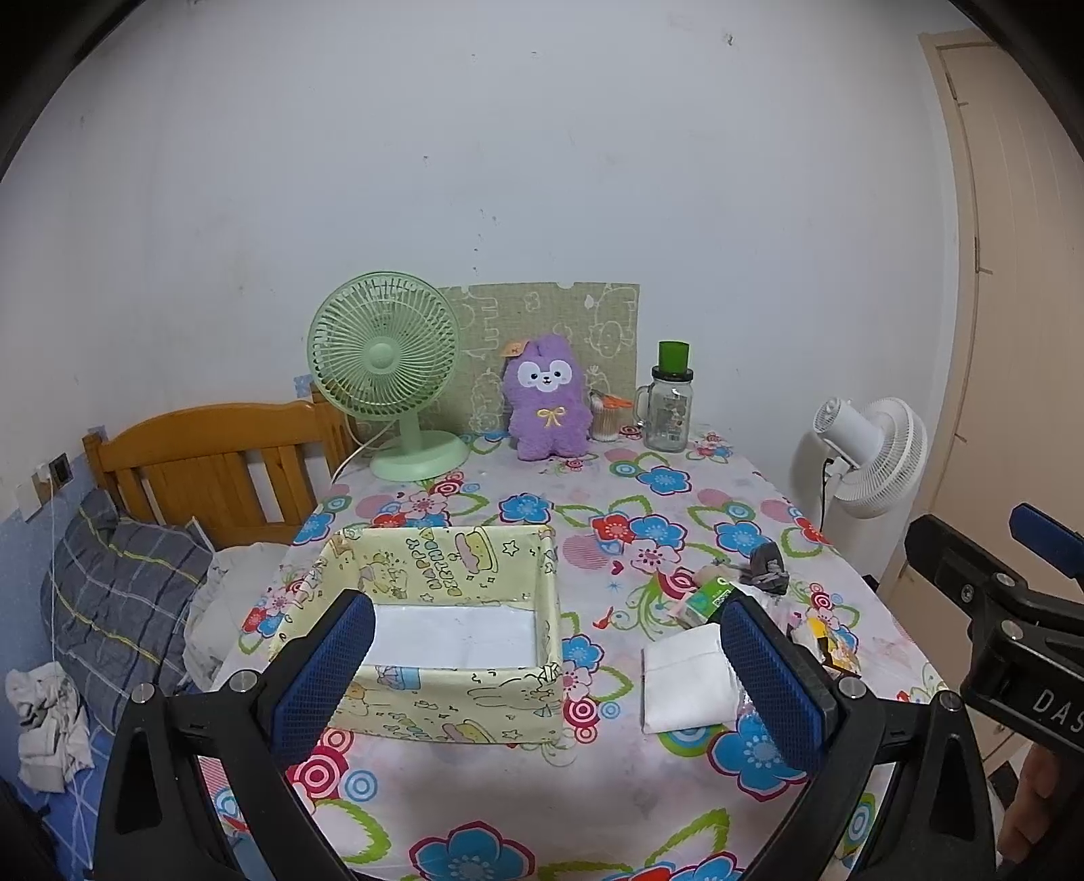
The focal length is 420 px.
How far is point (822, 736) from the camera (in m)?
0.054
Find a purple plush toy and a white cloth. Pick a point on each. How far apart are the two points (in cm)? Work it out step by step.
Purple plush toy: at (543, 380), depth ≈ 68.7 cm
White cloth: at (690, 683), depth ≈ 27.5 cm
Offset across the image ≈ 33.5 cm
Depth offset = 68.7 − 27.5 = 41.2 cm
Distance = √(offset across the image² + depth offset²) = √(33.5² + 41.2²) = 53.1 cm
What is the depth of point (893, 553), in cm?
108.5
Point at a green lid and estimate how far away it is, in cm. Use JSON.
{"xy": [671, 353], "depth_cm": 64.9}
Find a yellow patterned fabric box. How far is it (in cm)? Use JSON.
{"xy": [431, 567], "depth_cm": 35.9}
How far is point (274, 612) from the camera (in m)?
0.373
